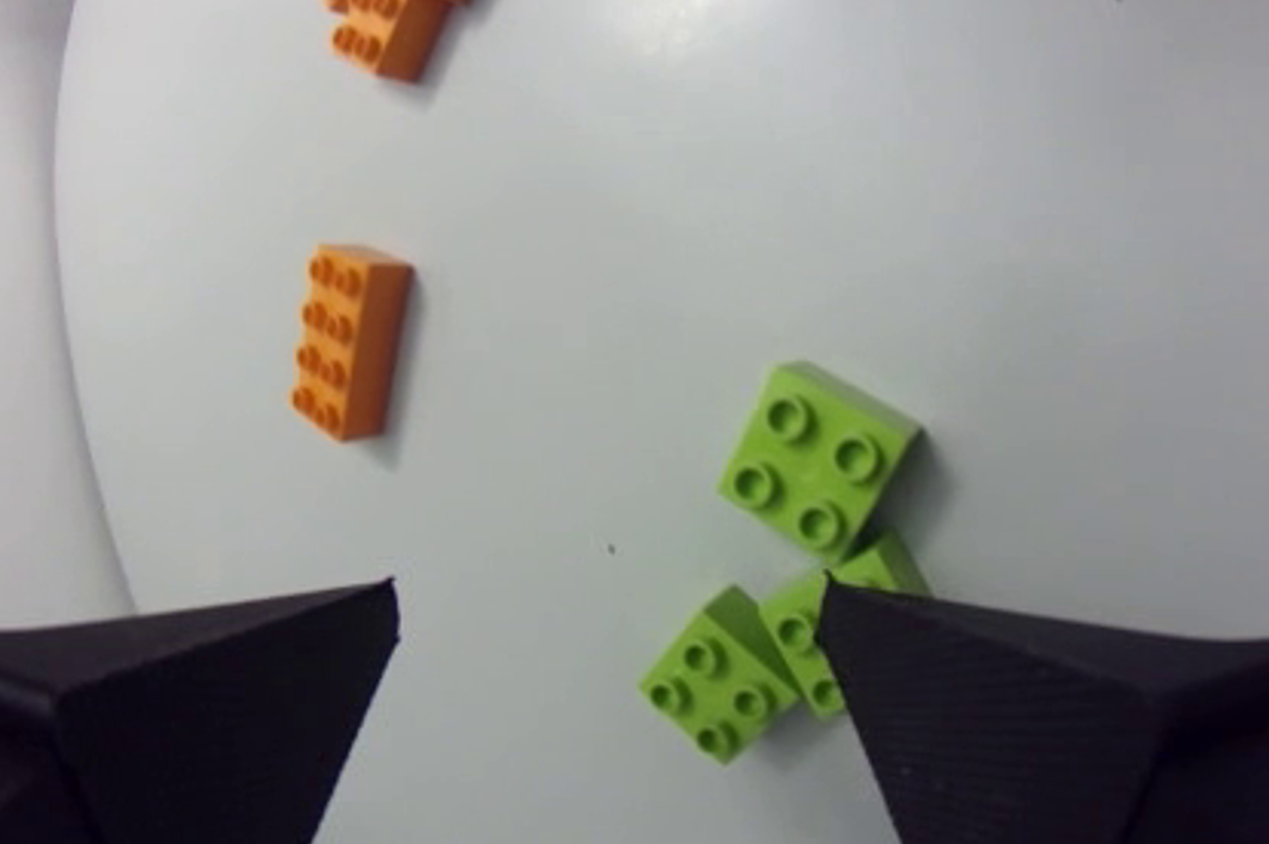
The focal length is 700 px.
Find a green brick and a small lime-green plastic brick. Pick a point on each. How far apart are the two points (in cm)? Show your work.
Green brick: at (885, 567), depth ≈ 12.8 cm
Small lime-green plastic brick: at (824, 444), depth ≈ 13.3 cm
Offset in the image plane ≈ 2.7 cm
Depth offset = 13.3 - 12.8 = 0.5 cm
Total distance = sqrt(offset in the image plane^2 + depth offset^2) = sqrt(2.7^2 + 0.5^2) = 2.7 cm
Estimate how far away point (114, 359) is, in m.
0.43
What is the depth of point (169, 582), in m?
0.41
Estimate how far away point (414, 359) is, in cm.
22.5
